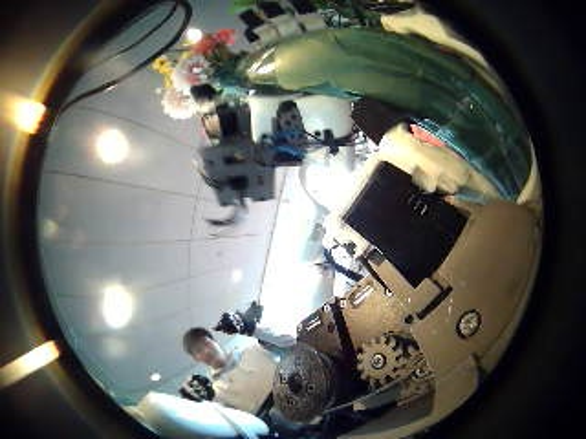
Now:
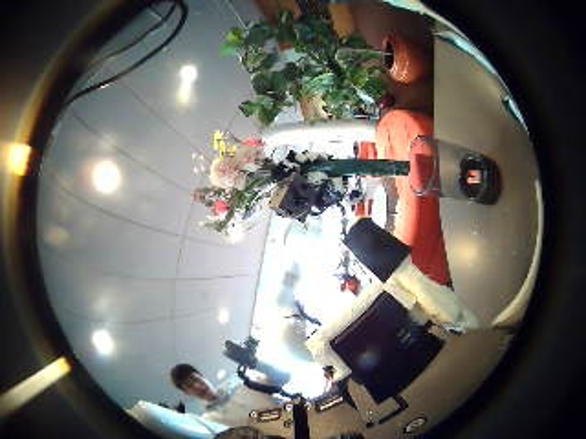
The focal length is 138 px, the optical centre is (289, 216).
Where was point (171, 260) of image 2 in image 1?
[185, 221]
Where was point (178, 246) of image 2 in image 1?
[192, 206]
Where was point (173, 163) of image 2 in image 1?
[182, 122]
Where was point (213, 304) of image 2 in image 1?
[228, 262]
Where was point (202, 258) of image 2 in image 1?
[217, 217]
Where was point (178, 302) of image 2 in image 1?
[194, 262]
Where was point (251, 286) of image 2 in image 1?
[265, 244]
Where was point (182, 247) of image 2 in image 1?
[196, 207]
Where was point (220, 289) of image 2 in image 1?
[235, 247]
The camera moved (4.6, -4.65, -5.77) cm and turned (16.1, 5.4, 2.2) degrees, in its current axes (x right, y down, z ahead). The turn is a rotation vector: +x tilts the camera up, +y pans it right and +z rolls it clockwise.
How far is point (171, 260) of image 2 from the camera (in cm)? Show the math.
Same point in image 1: (185, 221)
Lens distortion: too large to triangulate
Estimated depth ≈ 135.2 cm
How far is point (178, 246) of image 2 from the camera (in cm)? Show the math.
Same point in image 1: (192, 206)
Lens distortion: too large to triangulate
Estimated depth ≈ 146.9 cm
